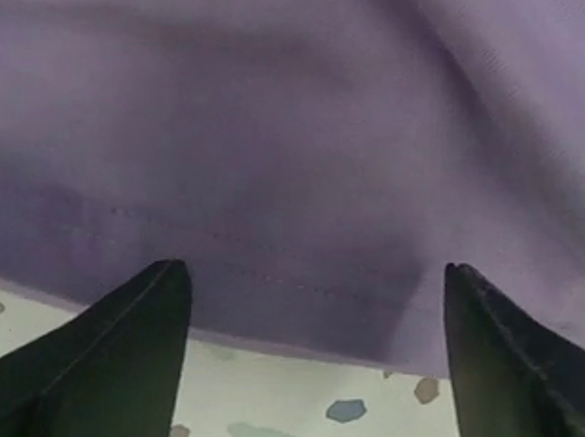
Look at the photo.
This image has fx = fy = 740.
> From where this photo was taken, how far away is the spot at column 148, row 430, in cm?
12.3cm
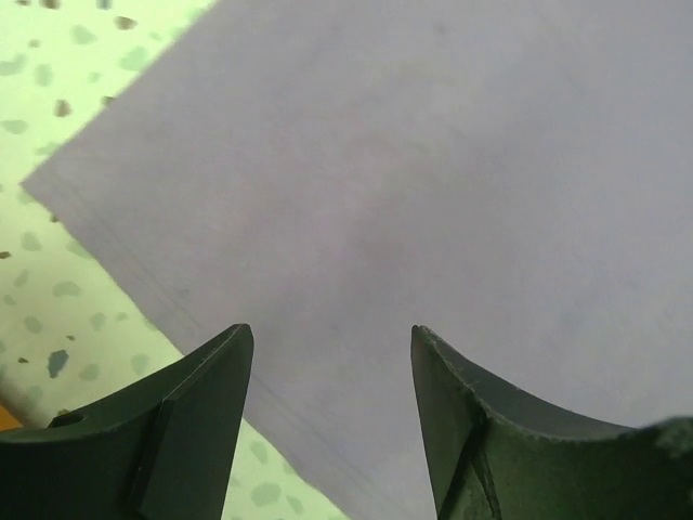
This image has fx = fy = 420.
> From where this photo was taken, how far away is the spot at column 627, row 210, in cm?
27.1cm
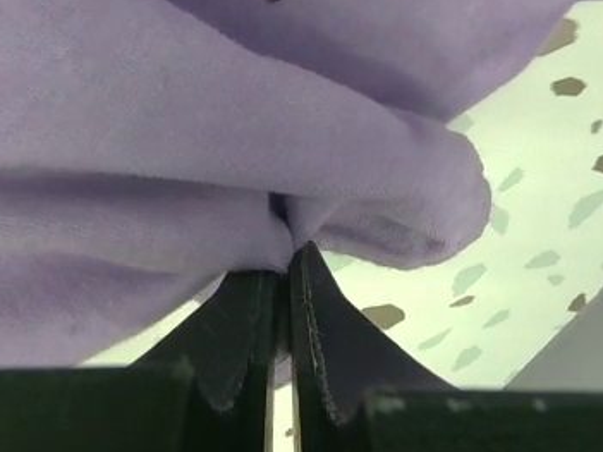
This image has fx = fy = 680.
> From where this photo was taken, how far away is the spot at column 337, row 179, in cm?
12.6cm
